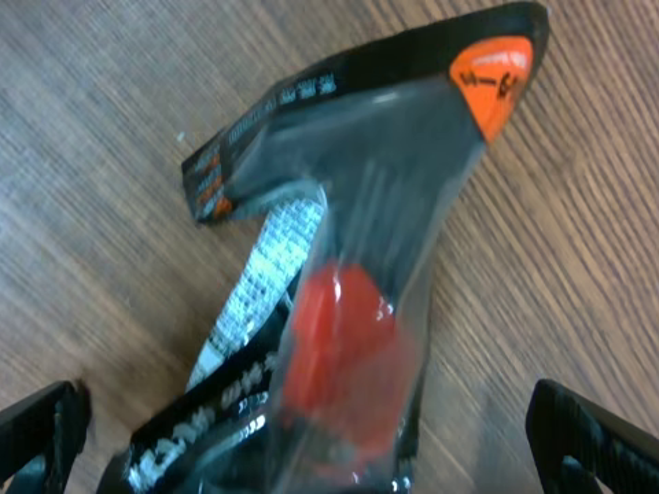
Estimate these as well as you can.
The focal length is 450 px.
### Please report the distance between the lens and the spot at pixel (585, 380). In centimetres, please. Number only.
13.4

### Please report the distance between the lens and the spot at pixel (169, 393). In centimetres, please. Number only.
10.2

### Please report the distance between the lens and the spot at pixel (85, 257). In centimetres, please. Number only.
9.3

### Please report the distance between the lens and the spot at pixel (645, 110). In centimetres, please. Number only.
12.3

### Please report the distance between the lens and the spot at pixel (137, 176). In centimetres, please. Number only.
9.3

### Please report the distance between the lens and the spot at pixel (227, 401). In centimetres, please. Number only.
8.4

